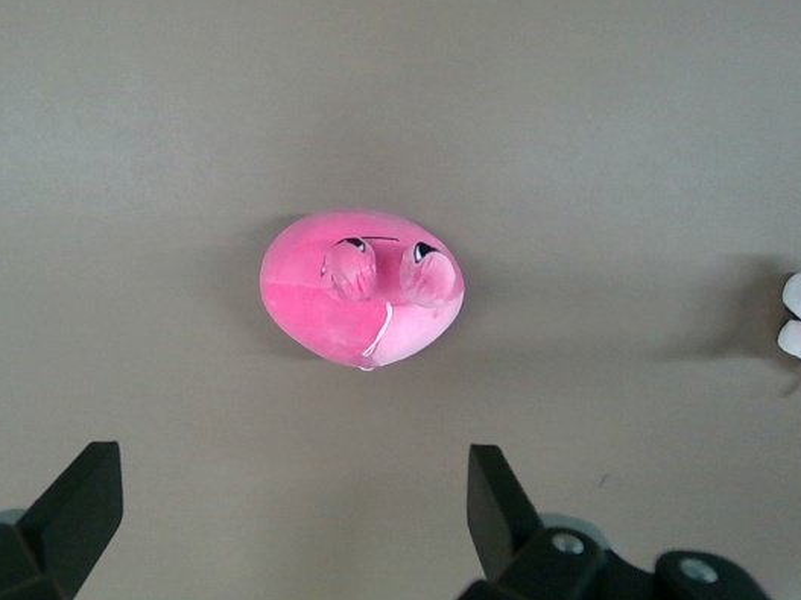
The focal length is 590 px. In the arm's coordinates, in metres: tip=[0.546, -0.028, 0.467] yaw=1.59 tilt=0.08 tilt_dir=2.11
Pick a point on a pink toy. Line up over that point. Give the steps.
Pink toy: pixel (359, 284)
Spot straight below the gripper: (292, 309)
Gap right in the image ≈ 0.053 m
Gap up in the image ≈ 0.026 m
Image right, in the arm's axes = (cos(yaw), sin(yaw)) = (cos(1.59), sin(1.59)) = (-0.019, 1.000)
Image up, in the arm's axes = (-sin(yaw), cos(yaw)) = (-1.000, -0.019)
Move = gap right × image right + gap up × image up = 0.053 × (-0.019, 1.000) + 0.026 × (-1.000, -0.019) = (-0.027, 0.053) m
New position = tip + move = (0.546, -0.028) + (-0.027, 0.053) = (0.519, 0.025) m
Distance to move = √((-0.027)² + 0.053²) = 0.059 m
Lined up before the move (within 0.02 m)? 0.059 ≥ 0.02, so no
